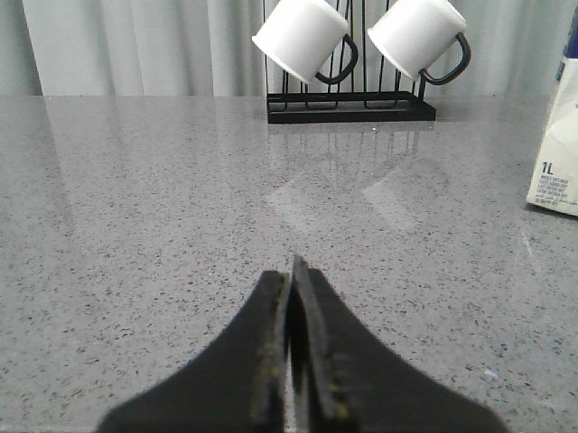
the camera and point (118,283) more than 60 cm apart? no
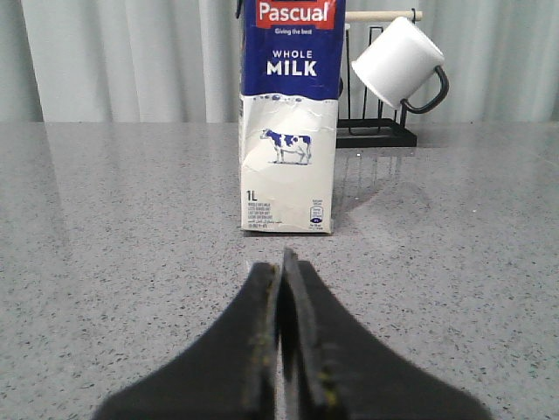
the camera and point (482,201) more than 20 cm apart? yes
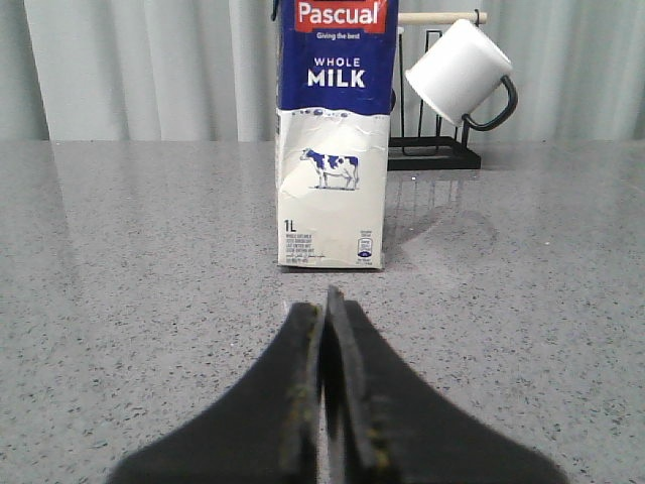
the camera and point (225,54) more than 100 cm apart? no
